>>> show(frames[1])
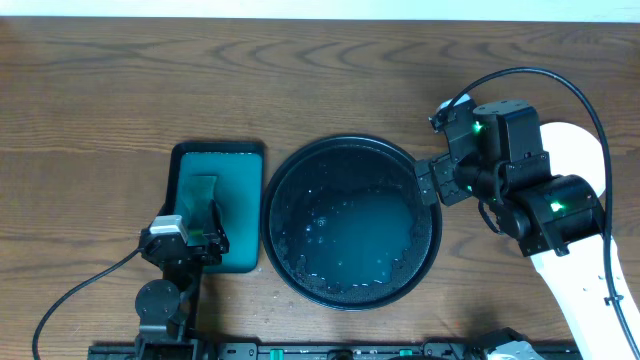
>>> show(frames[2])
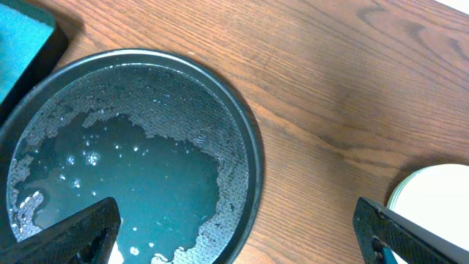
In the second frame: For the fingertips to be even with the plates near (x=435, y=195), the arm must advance 20.9 cm.
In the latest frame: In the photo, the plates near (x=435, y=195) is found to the right of the gripper.
